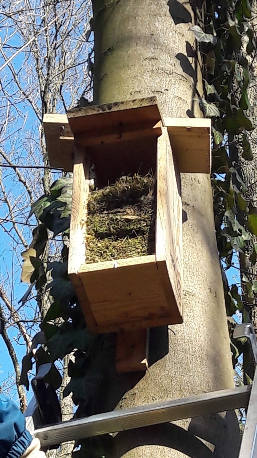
Prompt: The nest box side panel seen at column 169, row 227 and the open birdhouse seen at column 126, row 207: distance?
A) 0.5 ft
B) 0.3 ft
Response: B

Prompt: Please tell me the depth of the nest box side panel seen at column 169, row 227 as seen from the camera.
A) 1.9 ft
B) 1.2 ft
C) 2.9 ft
D) 4.5 ft
Response: D

Prompt: Do you think pixel column 108, row 11 or the moss clump is closer to the camera?
A) the moss clump
B) pixel column 108, row 11
Response: A

Prompt: what depth is the open birdhouse at
A) 6.7 ft
B) 4.6 ft
C) 3.2 ft
D) 9.8 ft
Response: B

Prompt: Pixel column 81, row 274 or pixel column 182, row 82: which one is nearer the camera?
A) pixel column 81, row 274
B) pixel column 182, row 82
Response: A

Prompt: How far away from the viewer does pixel column 154, row 119 sit?
A) 7.9 ft
B) 4.7 ft
Response: B

